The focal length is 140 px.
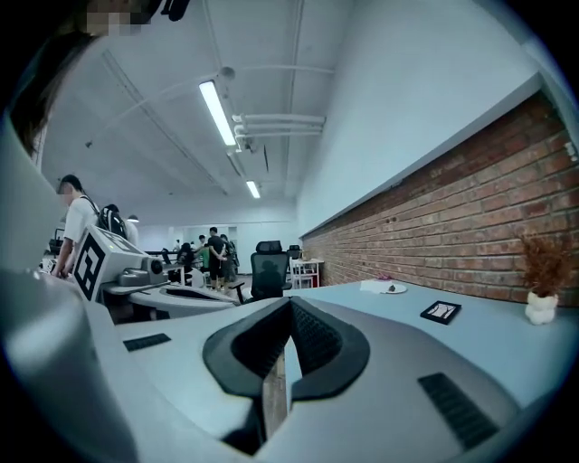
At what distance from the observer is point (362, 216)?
1.267 m

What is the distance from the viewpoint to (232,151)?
2.244 metres

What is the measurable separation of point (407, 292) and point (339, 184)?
48.40 inches

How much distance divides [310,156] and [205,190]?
4238 millimetres

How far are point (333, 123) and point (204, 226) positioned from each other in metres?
5.388

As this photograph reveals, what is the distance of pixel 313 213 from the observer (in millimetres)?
2748

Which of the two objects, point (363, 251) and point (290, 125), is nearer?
point (363, 251)

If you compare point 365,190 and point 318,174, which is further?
point 318,174

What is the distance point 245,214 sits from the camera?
5.128 m

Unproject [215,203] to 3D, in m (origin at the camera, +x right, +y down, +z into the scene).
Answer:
(-2.960, -1.108, 4.999)

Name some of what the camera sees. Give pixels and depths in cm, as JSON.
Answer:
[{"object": "table", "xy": [362, 302], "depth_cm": 58.0}]

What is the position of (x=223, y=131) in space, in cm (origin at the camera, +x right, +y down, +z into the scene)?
(-106.8, -157.8, 176.7)

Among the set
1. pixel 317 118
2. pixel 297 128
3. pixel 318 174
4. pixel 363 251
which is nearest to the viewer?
pixel 363 251

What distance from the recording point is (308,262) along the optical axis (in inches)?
104.62

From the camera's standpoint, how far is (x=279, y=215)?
5223 millimetres

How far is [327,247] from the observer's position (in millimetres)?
2330

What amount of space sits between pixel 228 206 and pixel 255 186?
6.075 ft

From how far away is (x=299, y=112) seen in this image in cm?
182.4
